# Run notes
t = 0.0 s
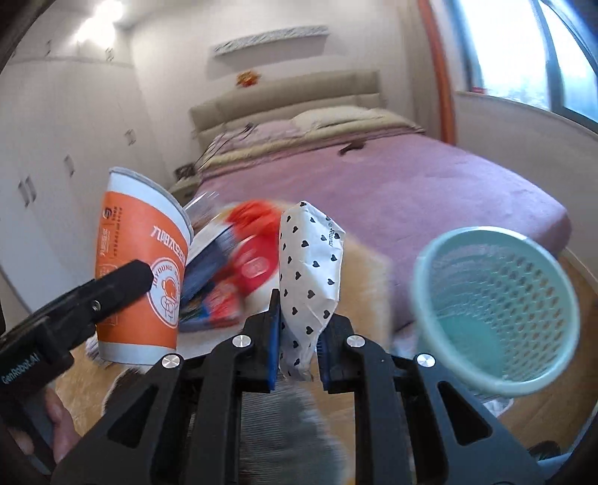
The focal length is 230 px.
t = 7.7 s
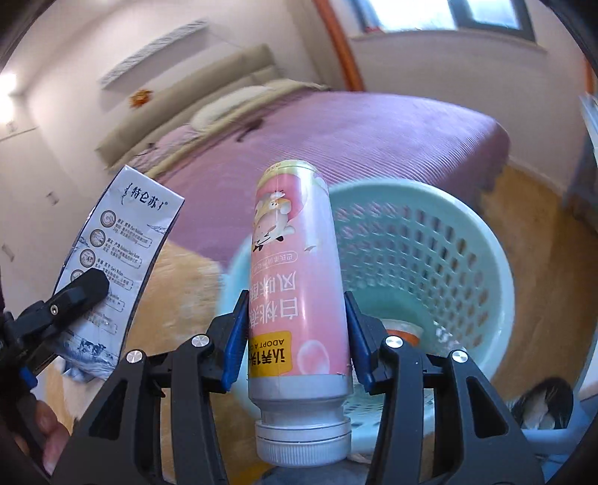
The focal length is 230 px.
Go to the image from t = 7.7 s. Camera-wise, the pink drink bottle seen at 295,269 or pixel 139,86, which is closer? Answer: pink drink bottle seen at 295,269
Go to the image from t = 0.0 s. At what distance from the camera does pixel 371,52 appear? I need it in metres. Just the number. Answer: 1.709
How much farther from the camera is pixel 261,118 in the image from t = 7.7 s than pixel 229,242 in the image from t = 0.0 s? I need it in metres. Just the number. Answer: 1.111
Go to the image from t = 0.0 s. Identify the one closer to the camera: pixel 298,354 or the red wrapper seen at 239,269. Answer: pixel 298,354
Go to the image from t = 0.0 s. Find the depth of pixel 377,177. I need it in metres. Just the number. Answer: 0.914
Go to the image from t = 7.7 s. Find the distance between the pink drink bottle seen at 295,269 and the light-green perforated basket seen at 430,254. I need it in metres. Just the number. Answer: 0.215
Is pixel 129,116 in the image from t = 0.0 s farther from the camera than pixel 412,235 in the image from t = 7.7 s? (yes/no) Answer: Yes.
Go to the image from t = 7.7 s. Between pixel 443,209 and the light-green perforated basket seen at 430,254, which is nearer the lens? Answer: pixel 443,209
